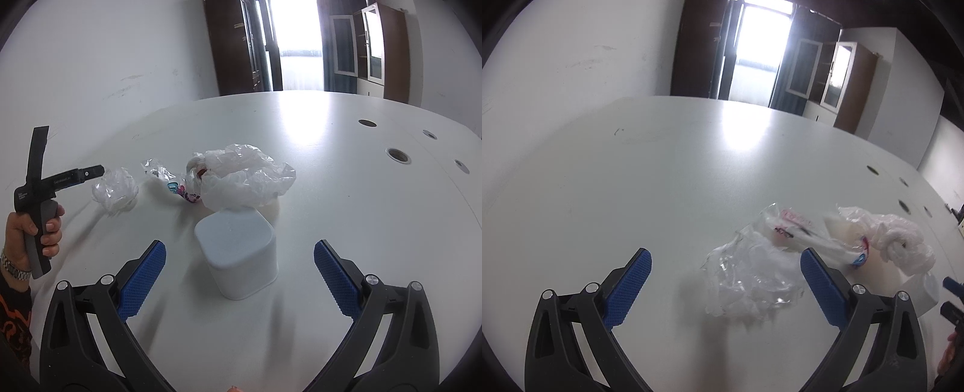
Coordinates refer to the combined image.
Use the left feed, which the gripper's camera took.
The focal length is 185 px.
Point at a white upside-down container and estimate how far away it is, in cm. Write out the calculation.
Position in the image: (238, 250)
Opposite edges: (208, 265), (276, 236)
Apparent size = sqrt((276 - 208)^2 + (265 - 236)^2) = 74 px
Actual size ≈ 5.4 cm
Depth = focal length * actual size / apparent size = 185 * 5.4 / 74 = 13.5 cm
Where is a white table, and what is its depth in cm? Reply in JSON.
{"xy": [346, 187], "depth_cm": 24.9}
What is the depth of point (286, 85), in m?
3.007
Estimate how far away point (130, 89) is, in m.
0.854
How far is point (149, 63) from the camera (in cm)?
94.7
